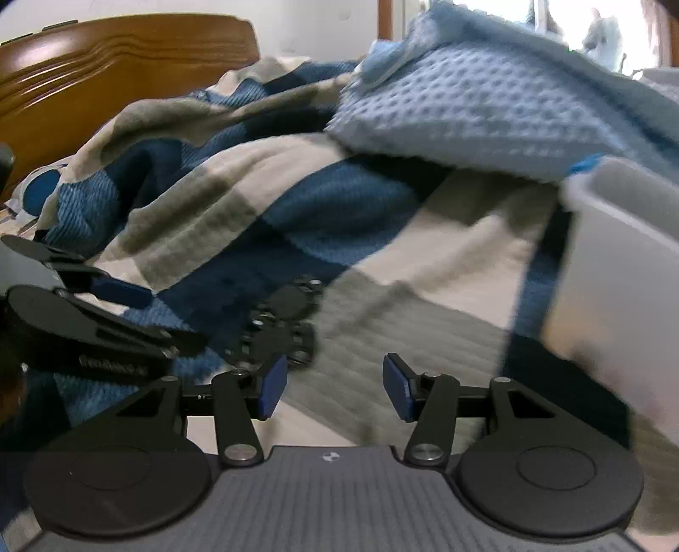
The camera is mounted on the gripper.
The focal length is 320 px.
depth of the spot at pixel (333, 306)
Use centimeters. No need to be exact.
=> 27 centimeters.
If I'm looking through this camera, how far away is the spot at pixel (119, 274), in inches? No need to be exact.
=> 12 inches.
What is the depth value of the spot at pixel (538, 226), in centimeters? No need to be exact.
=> 30 centimeters.
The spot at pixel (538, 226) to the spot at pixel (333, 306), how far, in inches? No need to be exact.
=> 10 inches.
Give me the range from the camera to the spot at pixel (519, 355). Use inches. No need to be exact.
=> 9 inches.
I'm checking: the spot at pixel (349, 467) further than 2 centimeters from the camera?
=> Yes.
